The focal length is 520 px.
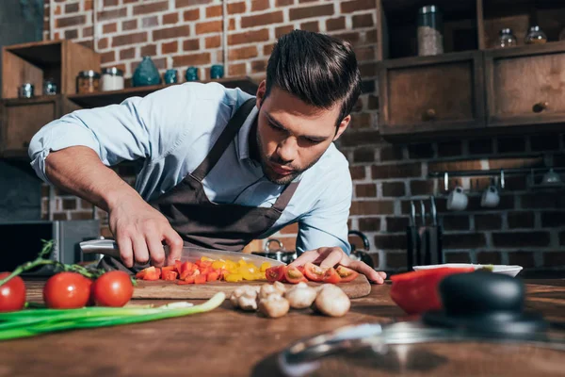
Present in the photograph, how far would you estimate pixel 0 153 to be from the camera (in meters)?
3.25

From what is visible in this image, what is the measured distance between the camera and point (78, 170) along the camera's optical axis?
1.37 metres

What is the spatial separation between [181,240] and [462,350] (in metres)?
0.74

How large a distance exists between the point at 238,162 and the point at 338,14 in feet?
5.49

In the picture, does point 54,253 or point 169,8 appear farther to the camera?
point 169,8

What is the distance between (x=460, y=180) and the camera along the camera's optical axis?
111 inches

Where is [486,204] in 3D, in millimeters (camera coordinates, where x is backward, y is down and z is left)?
(-2672, 84, -1042)

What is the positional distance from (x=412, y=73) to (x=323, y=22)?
78 cm

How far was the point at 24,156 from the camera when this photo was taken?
3244 millimetres

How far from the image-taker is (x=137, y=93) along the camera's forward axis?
10.2 ft

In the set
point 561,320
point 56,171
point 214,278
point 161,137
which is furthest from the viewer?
point 161,137

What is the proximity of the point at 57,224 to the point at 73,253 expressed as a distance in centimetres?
18

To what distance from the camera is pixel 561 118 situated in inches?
92.4

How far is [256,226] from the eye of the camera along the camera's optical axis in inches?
73.5

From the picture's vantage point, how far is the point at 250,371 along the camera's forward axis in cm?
52

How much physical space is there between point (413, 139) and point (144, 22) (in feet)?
6.43

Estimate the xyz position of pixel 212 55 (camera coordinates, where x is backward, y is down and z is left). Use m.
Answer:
(-3.31, -0.84, 0.44)

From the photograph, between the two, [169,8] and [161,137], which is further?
[169,8]

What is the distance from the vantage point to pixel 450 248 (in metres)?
2.80

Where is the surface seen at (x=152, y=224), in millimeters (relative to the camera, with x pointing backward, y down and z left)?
(-1117, 77, 279)

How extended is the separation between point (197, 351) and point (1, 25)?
361 cm

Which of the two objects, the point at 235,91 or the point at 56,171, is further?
the point at 235,91

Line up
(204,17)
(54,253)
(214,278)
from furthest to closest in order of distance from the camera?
(204,17)
(54,253)
(214,278)
